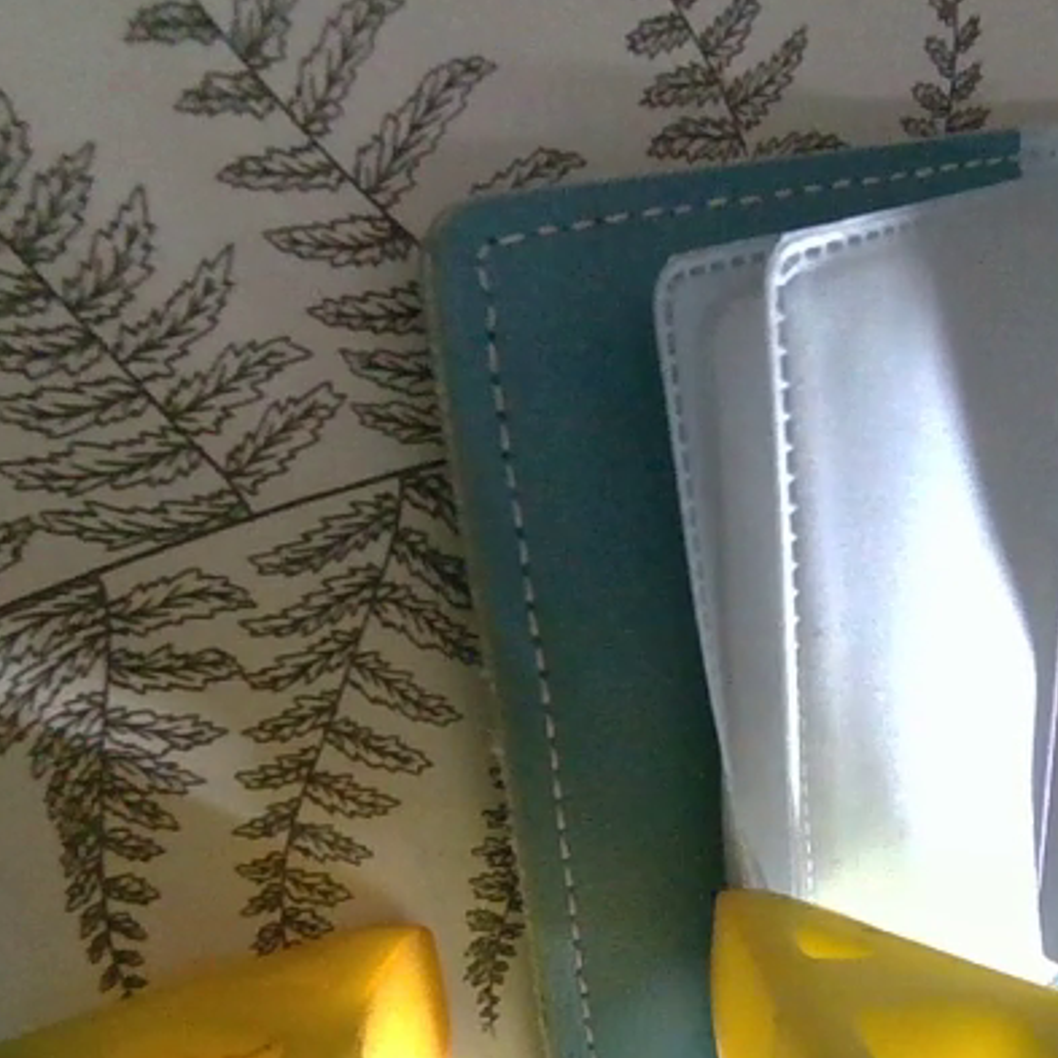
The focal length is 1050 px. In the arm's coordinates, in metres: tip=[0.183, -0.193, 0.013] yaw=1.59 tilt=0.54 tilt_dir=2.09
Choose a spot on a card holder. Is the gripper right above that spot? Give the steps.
Card holder: at (566, 674)
Where the gripper would land: (567, 950)
Gap right in the image ≈ 0.000 m
Gap up in the image ≈ 0.026 m
Image right, in the arm's axes = (cos(yaw), sin(yaw)) = (cos(1.59), sin(1.59)) = (-0.019, 1.000)
Image up, in the arm's axes = (-sin(yaw), cos(yaw)) = (-1.000, -0.019)
Move = gap right * image right + gap up * image up = 0.000 * (-0.019, 1.000) + 0.026 * (-1.000, -0.019) = (-0.026, 0.000) m
New position = tip + move = (0.183, -0.193) + (-0.026, 0.000) = (0.157, -0.193) m
Distance to move = sqrt((-0.026)^2 + 0.000^2) = 0.026 m
Lined up (within 0.02 m)? 0.026 >= 0.02, so no
